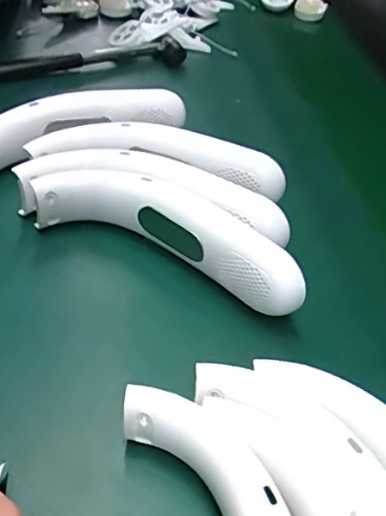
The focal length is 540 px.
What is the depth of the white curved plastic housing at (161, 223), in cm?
38.2
